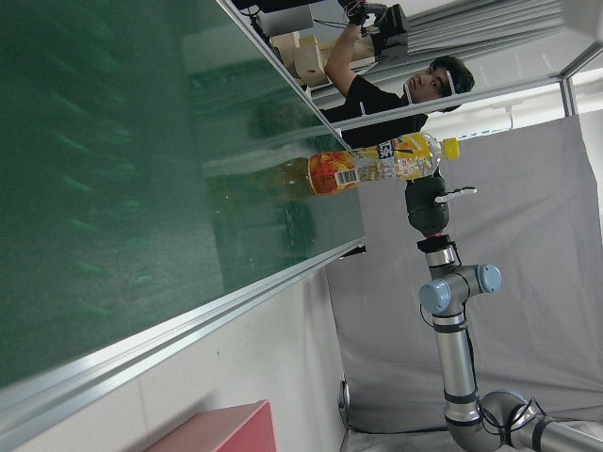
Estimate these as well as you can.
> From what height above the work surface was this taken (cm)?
13.4 cm
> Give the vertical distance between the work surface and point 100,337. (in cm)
0.0 cm
